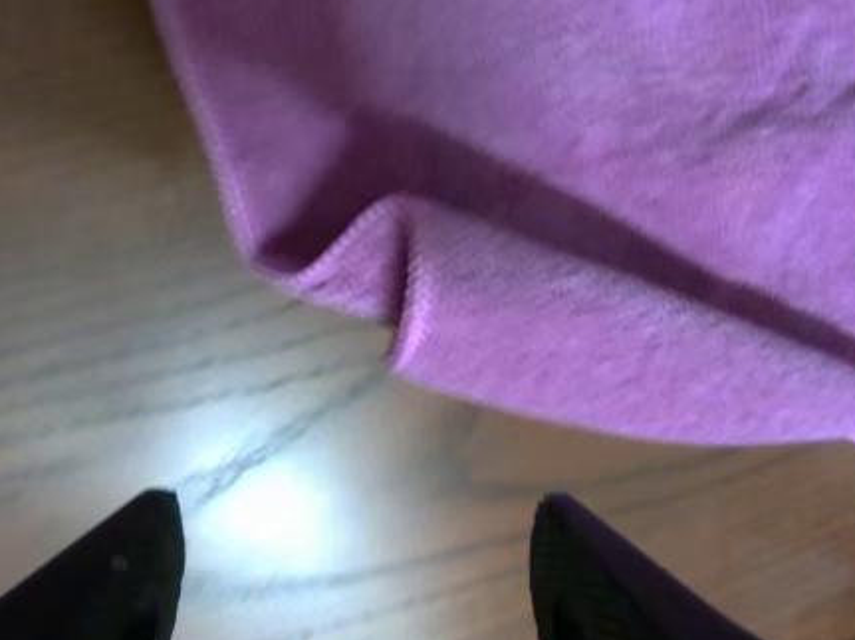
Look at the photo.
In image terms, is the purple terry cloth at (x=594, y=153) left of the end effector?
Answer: No.
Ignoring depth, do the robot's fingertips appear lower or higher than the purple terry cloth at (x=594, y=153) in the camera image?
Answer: In the camera image, the robot's fingertips appear lower than the purple terry cloth at (x=594, y=153).
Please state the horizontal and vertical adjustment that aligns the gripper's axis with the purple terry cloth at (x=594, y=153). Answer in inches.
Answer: You'd move 2.8 inches right and 1.1 inches up.
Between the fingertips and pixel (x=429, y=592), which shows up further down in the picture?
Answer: Pixel (x=429, y=592) is further down in the picture.
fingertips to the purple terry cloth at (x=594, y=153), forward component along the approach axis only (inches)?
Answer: About 4.5 inches along the axis.
